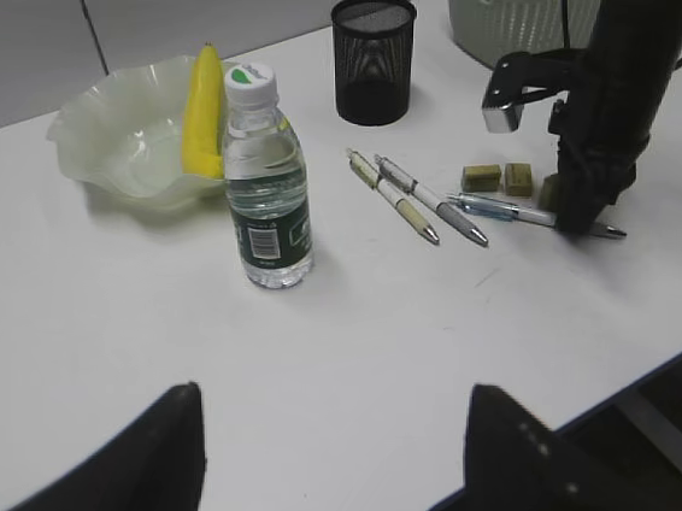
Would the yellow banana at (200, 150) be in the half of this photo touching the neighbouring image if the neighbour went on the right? no
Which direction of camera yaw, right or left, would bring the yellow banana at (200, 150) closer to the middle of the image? left
